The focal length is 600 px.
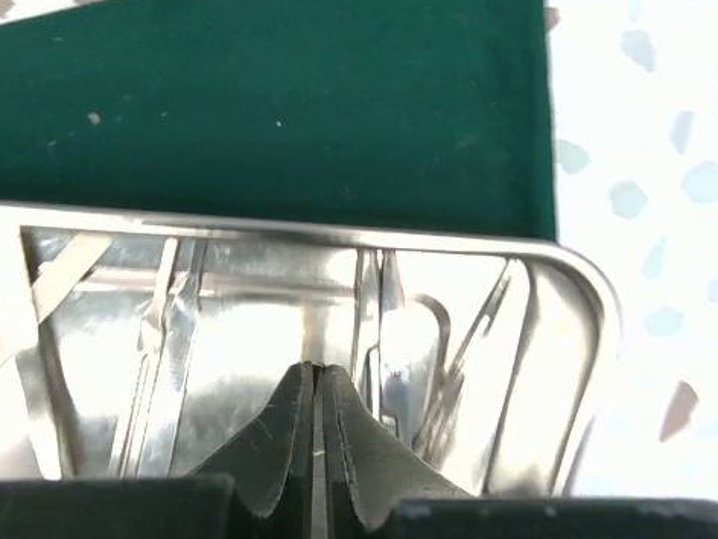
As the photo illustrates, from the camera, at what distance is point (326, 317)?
205 mm

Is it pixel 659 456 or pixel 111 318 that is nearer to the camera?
pixel 111 318

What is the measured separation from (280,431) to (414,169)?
0.376 feet

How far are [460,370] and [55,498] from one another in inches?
7.63

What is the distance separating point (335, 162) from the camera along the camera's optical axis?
187 millimetres

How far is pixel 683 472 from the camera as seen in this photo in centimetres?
24.8

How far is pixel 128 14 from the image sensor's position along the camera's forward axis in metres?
0.17

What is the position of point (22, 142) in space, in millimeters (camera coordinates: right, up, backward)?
(-100, 38, -174)

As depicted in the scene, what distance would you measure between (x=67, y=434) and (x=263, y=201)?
113 millimetres

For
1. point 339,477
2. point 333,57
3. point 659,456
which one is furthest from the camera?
point 659,456

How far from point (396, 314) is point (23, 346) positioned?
127 millimetres

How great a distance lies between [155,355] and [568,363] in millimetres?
143

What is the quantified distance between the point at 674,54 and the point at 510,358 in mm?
109

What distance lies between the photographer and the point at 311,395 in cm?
11.9

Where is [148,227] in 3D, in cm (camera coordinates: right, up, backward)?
(-6.4, 1.3, -17.8)

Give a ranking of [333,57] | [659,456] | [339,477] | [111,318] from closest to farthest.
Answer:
[339,477], [333,57], [111,318], [659,456]

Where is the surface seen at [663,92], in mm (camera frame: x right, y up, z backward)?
(95, 55, -194)

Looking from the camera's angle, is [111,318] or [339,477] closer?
[339,477]

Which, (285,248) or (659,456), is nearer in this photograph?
(285,248)

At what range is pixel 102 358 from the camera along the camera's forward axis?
7.90 inches

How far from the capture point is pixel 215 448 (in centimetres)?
21.6

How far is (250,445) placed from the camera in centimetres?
9.0

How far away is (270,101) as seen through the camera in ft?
0.59
